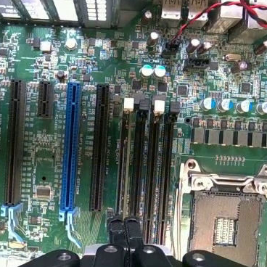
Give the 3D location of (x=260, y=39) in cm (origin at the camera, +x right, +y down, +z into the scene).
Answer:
(9.1, -6.8, 22.0)

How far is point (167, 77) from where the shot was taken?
21.4 centimetres

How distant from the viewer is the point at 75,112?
0.650 feet

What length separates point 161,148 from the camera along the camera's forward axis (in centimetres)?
21.0

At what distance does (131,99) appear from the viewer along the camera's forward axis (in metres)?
0.193

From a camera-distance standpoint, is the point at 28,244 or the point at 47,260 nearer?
the point at 47,260

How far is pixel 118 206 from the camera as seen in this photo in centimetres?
20.6

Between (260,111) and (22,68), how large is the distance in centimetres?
17.6

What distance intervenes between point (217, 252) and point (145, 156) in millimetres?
88

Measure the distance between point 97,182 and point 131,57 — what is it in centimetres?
9.4

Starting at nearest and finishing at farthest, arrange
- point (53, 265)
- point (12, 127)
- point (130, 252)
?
point (53, 265) < point (130, 252) < point (12, 127)

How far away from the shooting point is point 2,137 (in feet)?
0.659

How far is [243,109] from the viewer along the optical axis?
0.211 metres

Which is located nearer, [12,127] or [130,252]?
[130,252]

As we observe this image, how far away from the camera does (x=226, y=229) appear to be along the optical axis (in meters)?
0.214

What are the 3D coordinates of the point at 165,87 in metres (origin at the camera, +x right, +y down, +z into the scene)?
(0.022, -0.033, 0.214)

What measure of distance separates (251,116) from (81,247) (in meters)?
0.158

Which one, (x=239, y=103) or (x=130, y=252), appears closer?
(x=130, y=252)

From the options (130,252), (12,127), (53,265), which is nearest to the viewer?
(53,265)

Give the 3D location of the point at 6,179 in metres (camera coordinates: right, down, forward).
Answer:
(-0.089, 0.033, 0.192)

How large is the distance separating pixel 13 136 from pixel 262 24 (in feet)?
0.591

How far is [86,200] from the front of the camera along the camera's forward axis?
206 mm

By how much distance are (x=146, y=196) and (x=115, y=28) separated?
0.125 meters
